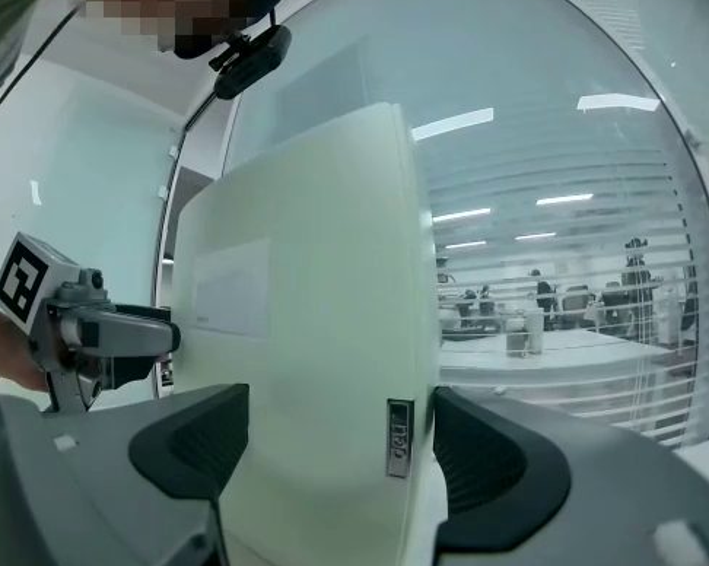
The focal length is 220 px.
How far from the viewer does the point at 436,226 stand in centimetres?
31.1

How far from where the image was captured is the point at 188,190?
142.8 cm

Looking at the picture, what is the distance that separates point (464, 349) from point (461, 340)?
0.041ft

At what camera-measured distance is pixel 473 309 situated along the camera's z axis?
0.279 metres

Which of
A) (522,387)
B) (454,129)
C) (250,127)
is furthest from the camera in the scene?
(250,127)

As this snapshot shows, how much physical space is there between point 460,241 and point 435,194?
82 mm

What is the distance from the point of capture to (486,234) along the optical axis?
10.85 inches

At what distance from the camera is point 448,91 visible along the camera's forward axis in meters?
0.302

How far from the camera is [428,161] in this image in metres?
0.321

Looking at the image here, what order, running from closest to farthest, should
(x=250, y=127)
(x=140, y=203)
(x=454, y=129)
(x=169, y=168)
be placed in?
1. (x=454, y=129)
2. (x=250, y=127)
3. (x=140, y=203)
4. (x=169, y=168)

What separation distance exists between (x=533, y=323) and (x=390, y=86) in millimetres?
491

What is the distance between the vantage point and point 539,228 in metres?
0.239

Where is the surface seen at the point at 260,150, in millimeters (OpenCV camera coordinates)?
(-270, -387, 553)

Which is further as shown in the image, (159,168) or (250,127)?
(159,168)

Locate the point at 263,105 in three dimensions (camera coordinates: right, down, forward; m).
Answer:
(-0.298, -0.598, 0.584)

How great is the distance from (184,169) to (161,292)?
1.032m

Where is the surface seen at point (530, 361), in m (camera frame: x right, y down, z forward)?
(0.225, 0.099, 0.233)

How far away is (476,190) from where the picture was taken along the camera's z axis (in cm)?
28.3

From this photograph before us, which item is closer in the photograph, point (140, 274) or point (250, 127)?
point (250, 127)

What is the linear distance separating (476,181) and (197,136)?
6.361 ft

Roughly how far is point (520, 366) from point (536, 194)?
0.745 ft

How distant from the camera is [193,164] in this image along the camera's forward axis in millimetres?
1391

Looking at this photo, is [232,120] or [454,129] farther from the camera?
[232,120]
